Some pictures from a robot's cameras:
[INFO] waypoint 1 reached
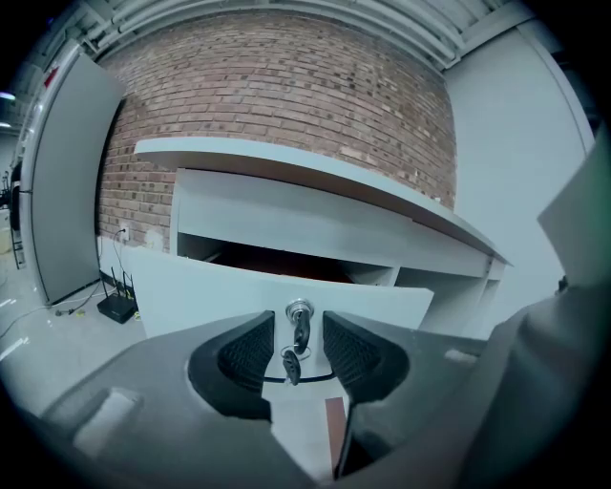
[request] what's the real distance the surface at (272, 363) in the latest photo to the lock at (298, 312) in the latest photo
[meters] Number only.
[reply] 0.063
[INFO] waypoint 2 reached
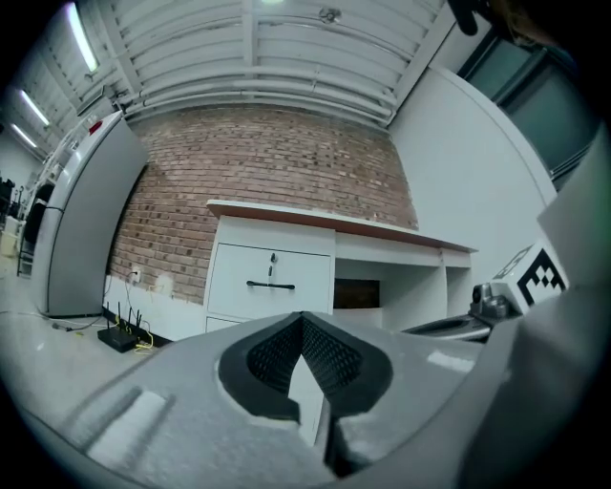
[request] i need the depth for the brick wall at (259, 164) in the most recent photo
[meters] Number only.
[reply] 1.073
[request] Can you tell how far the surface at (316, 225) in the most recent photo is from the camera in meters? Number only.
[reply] 0.394
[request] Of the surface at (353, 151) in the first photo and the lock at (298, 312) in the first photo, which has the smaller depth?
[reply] lock at (298, 312) in the first photo
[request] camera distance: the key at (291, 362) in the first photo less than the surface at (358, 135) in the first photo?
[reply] yes
